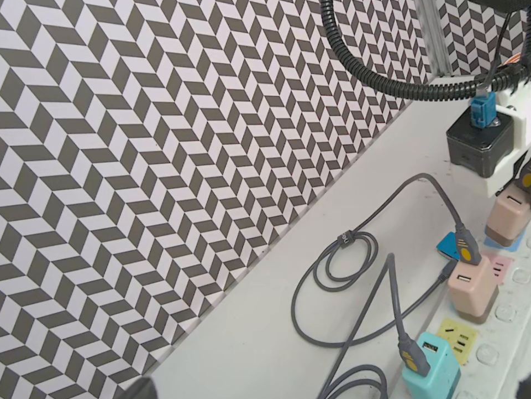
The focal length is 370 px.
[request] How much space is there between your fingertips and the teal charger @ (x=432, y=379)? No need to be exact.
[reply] 23 cm
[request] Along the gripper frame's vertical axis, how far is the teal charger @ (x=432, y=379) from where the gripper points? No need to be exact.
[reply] 17 cm down
